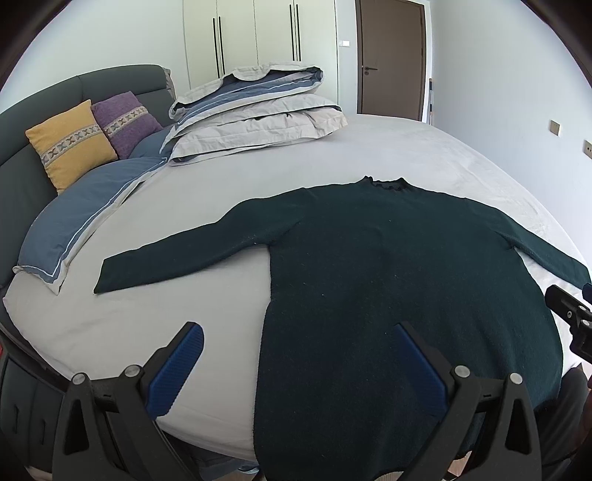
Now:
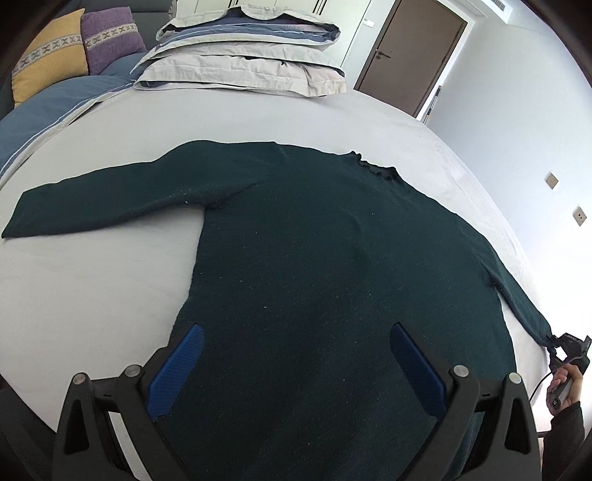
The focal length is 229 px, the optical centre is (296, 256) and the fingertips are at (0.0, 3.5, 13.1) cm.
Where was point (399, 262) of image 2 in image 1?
[417, 250]
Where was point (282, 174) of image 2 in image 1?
[316, 210]
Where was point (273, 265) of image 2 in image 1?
[324, 272]
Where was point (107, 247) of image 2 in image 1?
[201, 284]
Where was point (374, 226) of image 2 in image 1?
[393, 229]
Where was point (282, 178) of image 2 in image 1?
[317, 213]
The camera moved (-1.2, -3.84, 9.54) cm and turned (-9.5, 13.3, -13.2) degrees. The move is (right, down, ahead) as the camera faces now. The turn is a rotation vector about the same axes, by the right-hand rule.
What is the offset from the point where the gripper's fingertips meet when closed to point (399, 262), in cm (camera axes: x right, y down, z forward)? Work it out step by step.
Same point in image 1: (417, 250)
Lens distortion: too large to triangulate
Estimated depth ≈ 26.0 cm
Right of the camera ≈ 12.7 cm
Down from the camera ≈ 0.8 cm
From the fingertips = (right, down, depth) - fingertips = (12.7, 0.8, 26.0) - (0.0, 3.5, 13.1) = (12.7, -2.7, 12.9) cm
If I closed now, would that point be between the fingertips? no
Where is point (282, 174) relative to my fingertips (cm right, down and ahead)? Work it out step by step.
Same point in image 1: (316, 210)
Lens distortion: small
Corrected for the turn = (316, 210) rotated by (9.5, -13.3, 13.2) degrees = (278, 169)
Shift in y = 169 - 174 = -5 px, too small to triangulate
Estimated depth ≈ 29.6 cm
Right of the camera ≈ -1.9 cm
Down from the camera ≈ -11.1 cm
From the fingertips = (right, down, depth) - fingertips = (-1.9, -11.1, 29.6) - (0.0, 3.5, 13.1) = (-1.9, -14.6, 16.5) cm
If I closed now, would that point be between the fingertips? no
